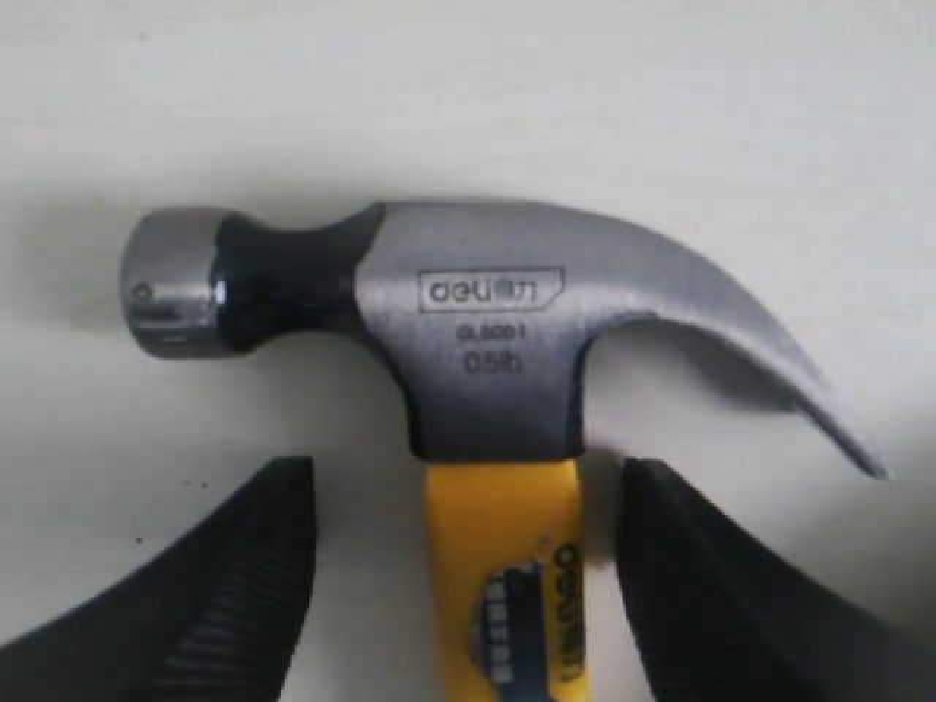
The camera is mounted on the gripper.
Q: relative position of the hammer wrt fingertips in gripper coords
A) 0.0 inches right; 1.6 inches down; 0.5 inches back
B) 0.0 inches right; 1.6 inches up; 0.5 inches back
A: B)
